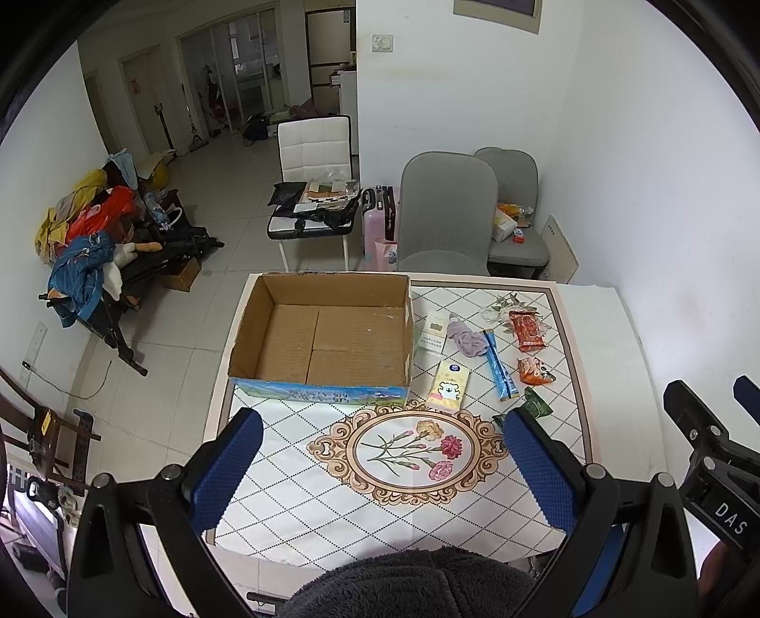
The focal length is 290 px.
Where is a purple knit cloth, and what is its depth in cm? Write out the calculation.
Position in the image: (470, 344)
Opposite edges: (448, 328), (485, 352)
Apparent size = sqrt((485 - 448)^2 + (352 - 328)^2) = 44 px
Actual size: about 9.7 cm
Distance from the camera = focal length * actual size / apparent size = 290 * 9.7 / 44 = 63.9 cm
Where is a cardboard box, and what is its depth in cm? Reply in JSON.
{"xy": [180, 277], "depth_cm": 157.0}
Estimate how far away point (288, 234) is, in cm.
131.0
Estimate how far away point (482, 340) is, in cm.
58.6
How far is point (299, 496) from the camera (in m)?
0.459
